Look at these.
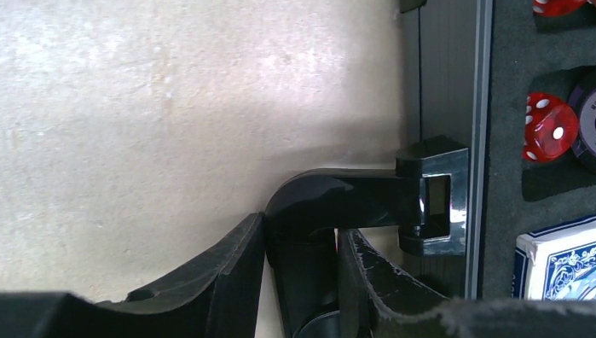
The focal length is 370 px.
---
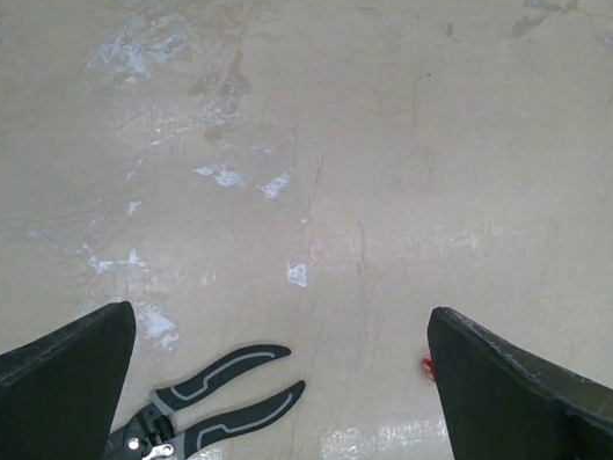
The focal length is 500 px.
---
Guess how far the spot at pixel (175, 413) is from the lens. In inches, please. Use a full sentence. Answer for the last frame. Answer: The distance from the camera to the spot at pixel (175, 413) comes out to 14 inches.
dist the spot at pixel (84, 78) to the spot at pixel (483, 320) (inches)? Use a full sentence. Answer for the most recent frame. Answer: The real-world distance between the spot at pixel (84, 78) and the spot at pixel (483, 320) is approximately 14 inches.
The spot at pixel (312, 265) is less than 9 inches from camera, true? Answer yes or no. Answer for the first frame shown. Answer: Yes.
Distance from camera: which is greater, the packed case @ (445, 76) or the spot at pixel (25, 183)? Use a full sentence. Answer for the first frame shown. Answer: Out of the packed case @ (445, 76) and the spot at pixel (25, 183), the one further from the camera is the spot at pixel (25, 183).
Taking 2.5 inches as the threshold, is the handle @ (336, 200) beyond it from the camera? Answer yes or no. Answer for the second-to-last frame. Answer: Yes.
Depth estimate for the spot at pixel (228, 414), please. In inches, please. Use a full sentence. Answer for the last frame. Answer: Relative to the camera, the spot at pixel (228, 414) sits at a depth of 14 inches.
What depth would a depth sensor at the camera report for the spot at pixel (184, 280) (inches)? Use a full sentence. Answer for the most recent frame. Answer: The spot at pixel (184, 280) appears at a camera distance of 15 inches.
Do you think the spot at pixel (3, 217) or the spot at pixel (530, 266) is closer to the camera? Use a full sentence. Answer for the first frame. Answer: In the depth comparison of the spot at pixel (3, 217) and the spot at pixel (530, 266), the closer one is the spot at pixel (530, 266).
